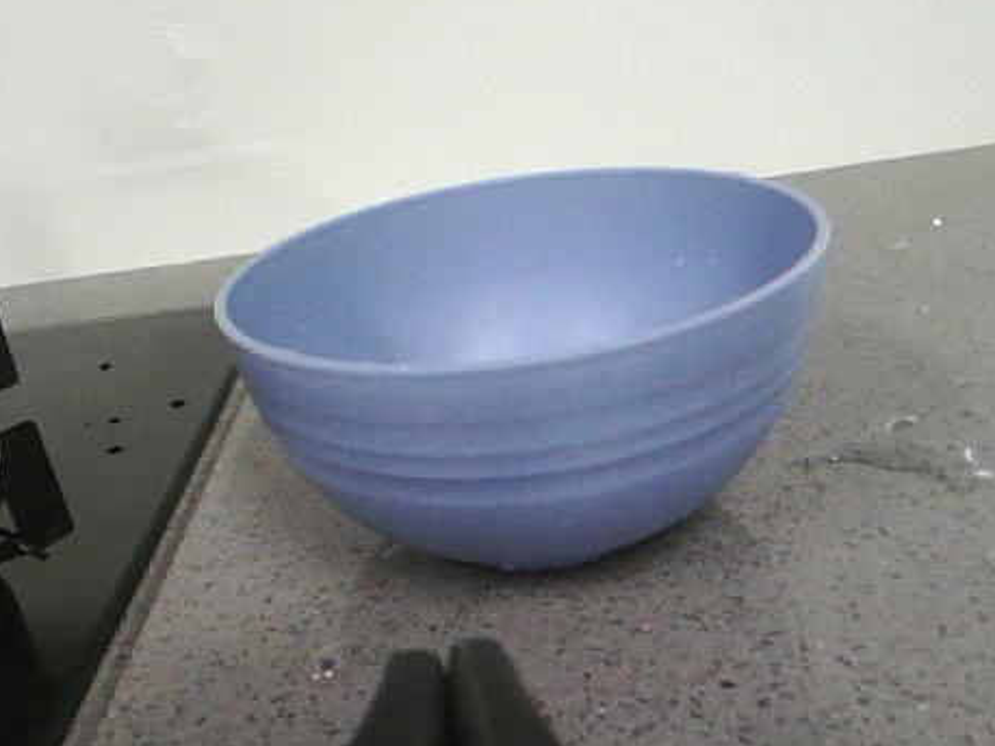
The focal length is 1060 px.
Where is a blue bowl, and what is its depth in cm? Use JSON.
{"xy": [532, 363], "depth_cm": 20.3}
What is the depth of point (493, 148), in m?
0.566
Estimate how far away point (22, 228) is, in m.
0.575
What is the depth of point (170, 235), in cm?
57.9
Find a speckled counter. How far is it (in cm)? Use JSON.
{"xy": [835, 653], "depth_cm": 22.5}
